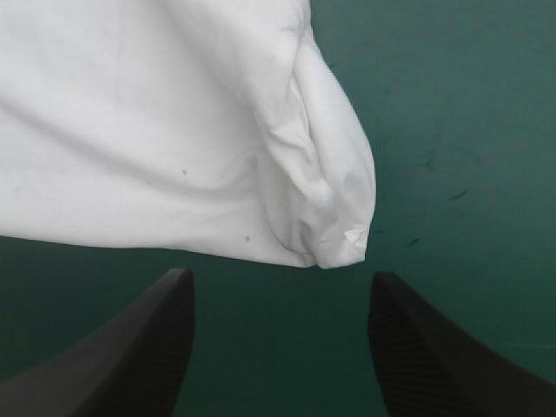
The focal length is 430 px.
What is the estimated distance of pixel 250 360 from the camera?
0.805 feet

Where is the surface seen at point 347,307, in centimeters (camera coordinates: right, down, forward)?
(3.8, 6.5, 23.3)

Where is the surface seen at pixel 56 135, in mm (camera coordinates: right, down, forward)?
(-117, -28, 228)

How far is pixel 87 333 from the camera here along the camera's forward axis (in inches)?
9.97

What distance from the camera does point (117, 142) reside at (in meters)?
0.226

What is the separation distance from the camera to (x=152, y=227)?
231 mm

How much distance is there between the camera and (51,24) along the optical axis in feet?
0.723

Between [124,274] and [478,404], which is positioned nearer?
[478,404]

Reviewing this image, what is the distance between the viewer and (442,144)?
21.2 centimetres

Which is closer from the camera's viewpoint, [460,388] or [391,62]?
[460,388]

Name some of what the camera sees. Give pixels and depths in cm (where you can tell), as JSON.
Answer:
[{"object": "T-shirt", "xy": [330, 208]}, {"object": "teal-green cover", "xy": [278, 347], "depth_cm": 24.2}]

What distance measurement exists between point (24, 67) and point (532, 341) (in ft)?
0.982

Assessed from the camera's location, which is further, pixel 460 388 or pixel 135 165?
pixel 135 165

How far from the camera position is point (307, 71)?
193 mm

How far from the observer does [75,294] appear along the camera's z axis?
0.249 metres

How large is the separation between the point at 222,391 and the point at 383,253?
12.4 cm

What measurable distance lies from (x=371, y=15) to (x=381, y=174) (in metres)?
0.077

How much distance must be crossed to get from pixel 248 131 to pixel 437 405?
163 mm
